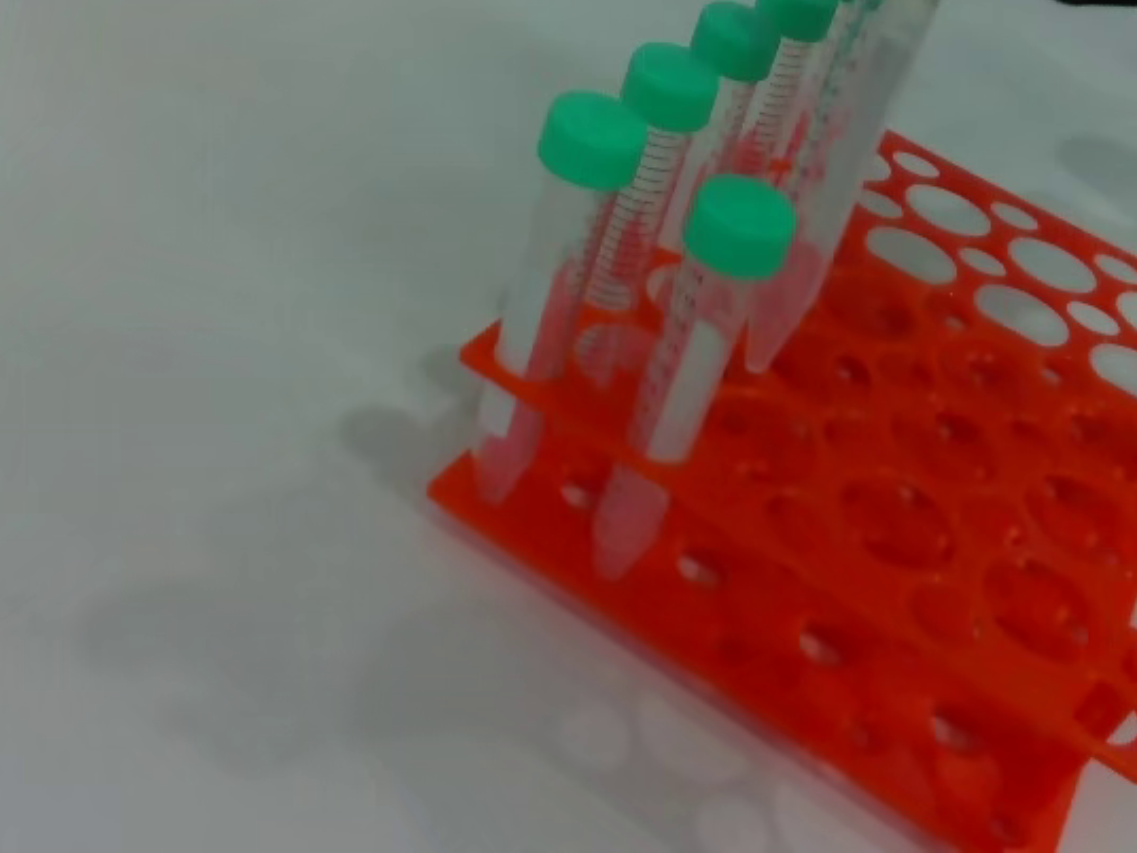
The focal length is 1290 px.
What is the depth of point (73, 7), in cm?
44.1
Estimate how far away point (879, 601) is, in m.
0.269
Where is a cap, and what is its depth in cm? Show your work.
Position in the image: (741, 225)
Edges: (691, 211), (790, 244)
Apparent size = √((790 − 691)² + (244 − 211)²) = 104 px
Real size ≈ 2.0 cm
Depth = focal length × real size / apparent size = 1290 × 2.0 / 104 = 24.8 cm
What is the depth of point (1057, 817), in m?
0.283
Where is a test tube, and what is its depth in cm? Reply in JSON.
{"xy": [590, 147], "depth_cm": 25.3}
